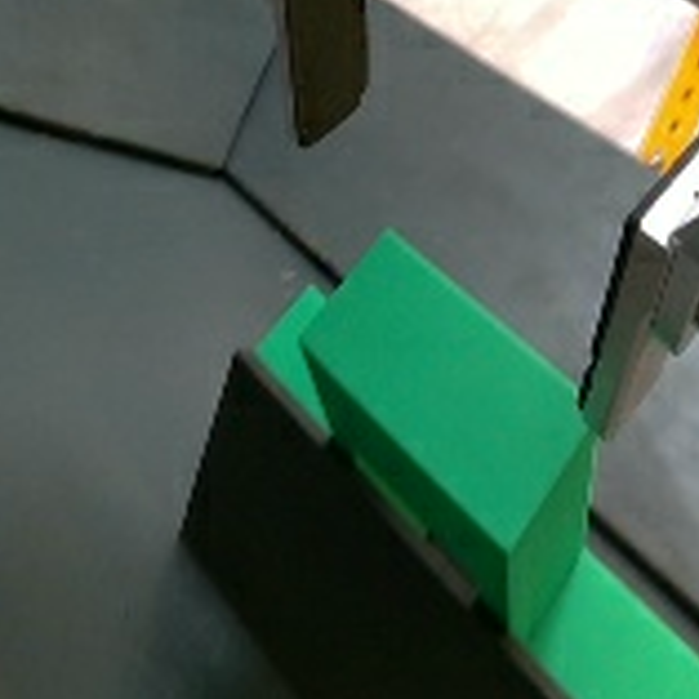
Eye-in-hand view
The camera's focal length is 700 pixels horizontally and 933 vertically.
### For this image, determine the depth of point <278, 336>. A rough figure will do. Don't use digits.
Twenty-three centimetres

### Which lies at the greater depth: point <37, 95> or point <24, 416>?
Point <37, 95>

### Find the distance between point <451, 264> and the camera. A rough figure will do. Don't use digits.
Forty-six centimetres

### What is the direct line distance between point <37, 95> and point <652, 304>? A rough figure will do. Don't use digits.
Forty-one centimetres

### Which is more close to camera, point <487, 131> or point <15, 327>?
Point <15, 327>

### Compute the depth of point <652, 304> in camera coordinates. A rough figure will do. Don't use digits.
Ten centimetres

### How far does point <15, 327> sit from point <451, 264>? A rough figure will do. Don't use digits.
Twenty-eight centimetres

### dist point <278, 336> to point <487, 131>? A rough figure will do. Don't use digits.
Thirty-three centimetres

